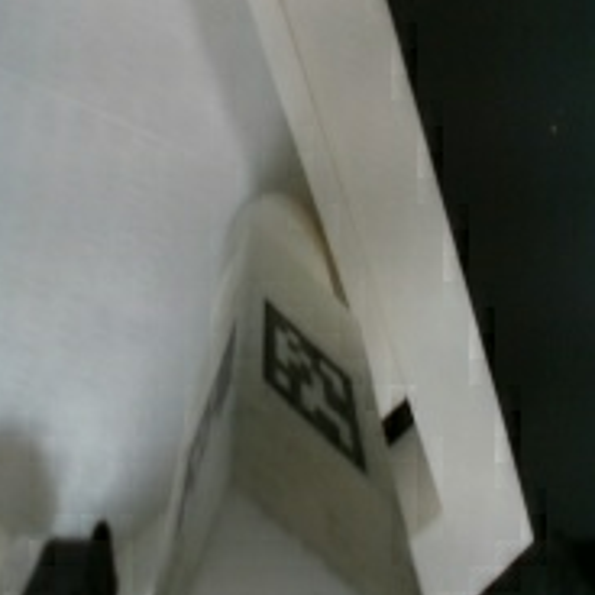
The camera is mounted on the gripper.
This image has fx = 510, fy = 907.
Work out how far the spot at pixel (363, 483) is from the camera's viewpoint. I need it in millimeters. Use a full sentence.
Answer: The range from the camera to the spot at pixel (363, 483) is 80 mm.
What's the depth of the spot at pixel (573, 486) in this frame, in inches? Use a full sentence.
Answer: From where the picture was taken, the spot at pixel (573, 486) is about 6.9 in away.
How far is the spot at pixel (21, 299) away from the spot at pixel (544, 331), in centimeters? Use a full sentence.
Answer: The straight-line distance between the spot at pixel (21, 299) and the spot at pixel (544, 331) is 16.2 cm.
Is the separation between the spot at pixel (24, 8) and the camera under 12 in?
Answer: yes
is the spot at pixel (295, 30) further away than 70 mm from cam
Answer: yes
